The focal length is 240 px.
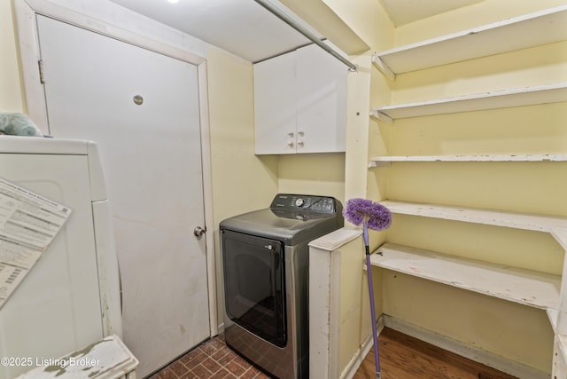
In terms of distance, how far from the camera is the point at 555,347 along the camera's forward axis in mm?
898

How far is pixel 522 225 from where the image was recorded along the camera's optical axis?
3.78 ft

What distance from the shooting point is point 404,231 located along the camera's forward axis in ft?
6.12

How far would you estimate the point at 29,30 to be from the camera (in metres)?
1.11

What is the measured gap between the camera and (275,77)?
206cm

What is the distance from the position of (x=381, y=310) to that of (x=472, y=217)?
1111 millimetres

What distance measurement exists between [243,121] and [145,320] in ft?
5.55

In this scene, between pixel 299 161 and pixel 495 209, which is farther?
pixel 299 161

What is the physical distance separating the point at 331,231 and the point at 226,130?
3.91 ft

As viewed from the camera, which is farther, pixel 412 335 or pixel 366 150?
pixel 412 335

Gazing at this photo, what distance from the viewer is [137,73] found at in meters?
1.49

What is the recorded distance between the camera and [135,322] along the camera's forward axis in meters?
1.55

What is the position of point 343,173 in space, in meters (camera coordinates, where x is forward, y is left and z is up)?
(2.10, -0.53, 0.14)

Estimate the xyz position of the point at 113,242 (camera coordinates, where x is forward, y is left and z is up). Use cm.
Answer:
(71, 51, -16)

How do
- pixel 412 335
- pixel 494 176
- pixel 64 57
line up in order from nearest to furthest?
pixel 64 57, pixel 494 176, pixel 412 335

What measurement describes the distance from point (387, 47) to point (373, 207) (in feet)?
3.76

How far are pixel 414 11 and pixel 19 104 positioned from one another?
228 cm

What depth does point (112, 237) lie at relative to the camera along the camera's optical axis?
709 mm

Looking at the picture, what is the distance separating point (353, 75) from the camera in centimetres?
153

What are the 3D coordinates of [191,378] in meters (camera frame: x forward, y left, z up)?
(1.61, 0.62, -1.28)

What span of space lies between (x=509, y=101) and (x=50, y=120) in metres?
2.45

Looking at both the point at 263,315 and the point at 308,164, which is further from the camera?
the point at 308,164

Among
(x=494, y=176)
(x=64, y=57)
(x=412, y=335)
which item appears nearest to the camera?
(x=64, y=57)
